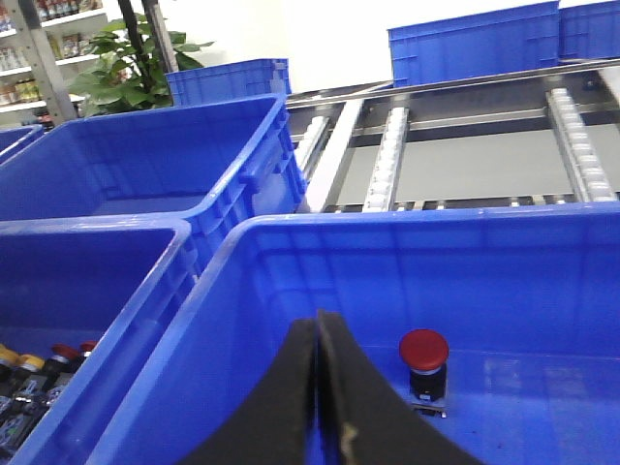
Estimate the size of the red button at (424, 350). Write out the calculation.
Real span ~ 3.8 cm
Opposite edges: (399, 350), (448, 350)
Apparent span = 448 - 399 = 49 px
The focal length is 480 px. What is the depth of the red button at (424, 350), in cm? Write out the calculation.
Distance from the camera = focal length * real span / apparent span = 480 * 3.8 / 49 = 37.2 cm
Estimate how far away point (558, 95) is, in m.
0.913
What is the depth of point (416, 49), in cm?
133.3
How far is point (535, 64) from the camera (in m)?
1.265
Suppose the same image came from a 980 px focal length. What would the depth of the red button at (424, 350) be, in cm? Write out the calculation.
Distance from the camera = focal length * real span / apparent span = 980 * 3.8 / 49 = 76.0 cm
